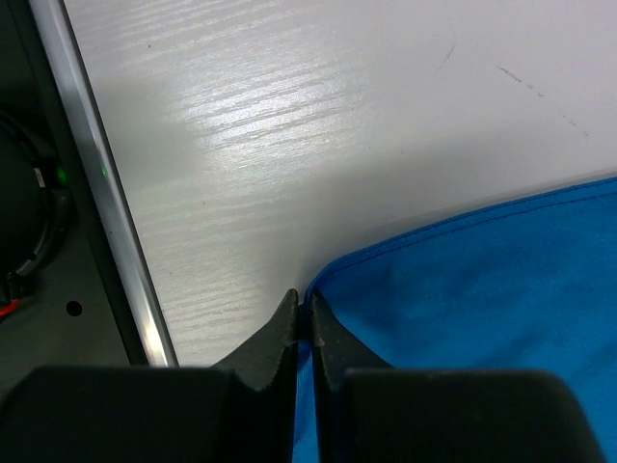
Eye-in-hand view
Question: Does the point at [120, 422] lie farther from the camera than the point at [472, 147]? (Y/N)
Answer: N

Question: which is deeper the point at [18, 109] or the point at [218, 352]
Answer: point at [18, 109]

Question: How far is the point at [356, 164] from me, looking through this camera, in inches?
Answer: 5.6

Question: depth from camera for the point at [542, 154]
Report lengths in inches.
Answer: 5.5

Question: Range to the point at [201, 22], in inches?
Answer: 5.3

